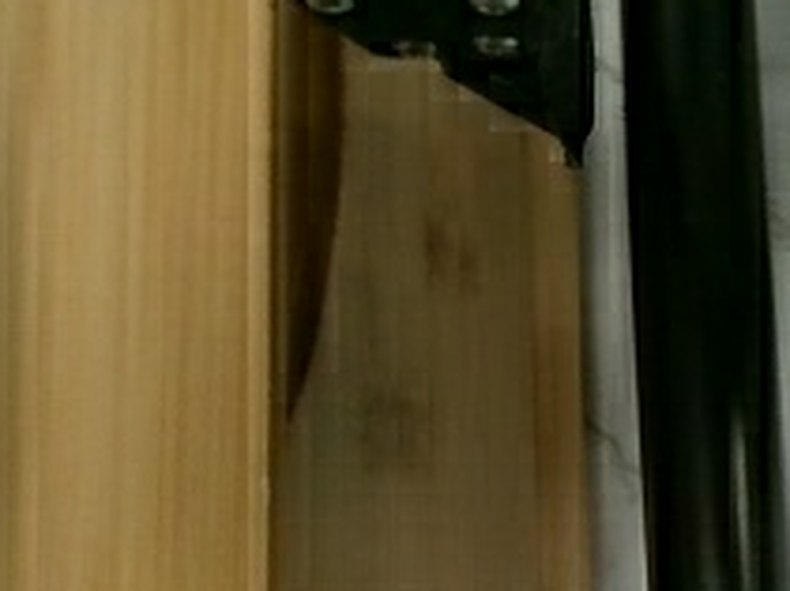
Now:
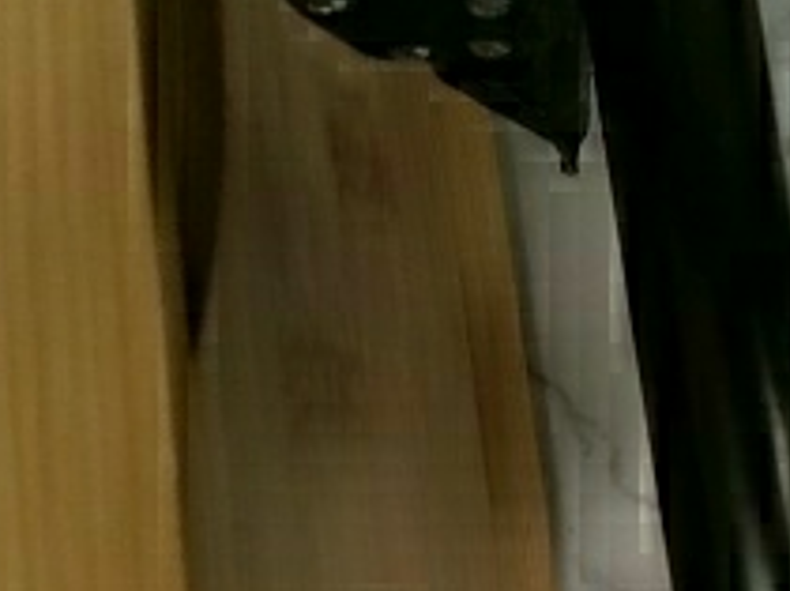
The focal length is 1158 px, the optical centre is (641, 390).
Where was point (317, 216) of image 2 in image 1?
[406, 299]
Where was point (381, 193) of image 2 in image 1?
[465, 277]
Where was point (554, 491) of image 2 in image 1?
[603, 528]
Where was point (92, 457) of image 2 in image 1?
[214, 483]
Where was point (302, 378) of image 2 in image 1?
[380, 428]
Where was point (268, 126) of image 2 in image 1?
[372, 230]
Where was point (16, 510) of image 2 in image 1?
[160, 516]
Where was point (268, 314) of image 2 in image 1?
[357, 378]
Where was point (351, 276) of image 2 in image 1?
[431, 346]
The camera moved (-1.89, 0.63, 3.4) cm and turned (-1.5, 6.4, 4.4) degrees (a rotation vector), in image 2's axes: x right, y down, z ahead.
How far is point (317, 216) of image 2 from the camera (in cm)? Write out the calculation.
In image 1: (406, 299)
Lens distortion: small
Corrected for the turn = (406, 299) rotated by (1.5, -6.4, -4.4) degrees = (259, 289)
Shift in y = 289 - 216 = 73 px
Pixels from centre = 289 - 390 = -101 px
Depth = (focal length * move down - pixels from centre * move ahead) / shift = (1158 * 0.63 - (-101) * 3.4) / 73 = (729.54 - (-343.4)) / 73 = 1072.94 / 73 = 14.7 cm
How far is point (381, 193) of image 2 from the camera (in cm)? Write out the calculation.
In image 1: (465, 277)
Lens distortion: small
Corrected for the turn = (465, 277) rotated by (1.5, -6.4, -4.4) degrees = (320, 262)
Shift in y = 262 - 193 = 69 px
Pixels from centre = 262 - 390 = -128 px
Depth = (focal length * move down - pixels from centre * move ahead) / shift = (1158 * 0.63 - (-128) * 3.4) / 69 = (729.54 - (-435.2)) / 69 = 1164.74 / 69 = 16.9 cm
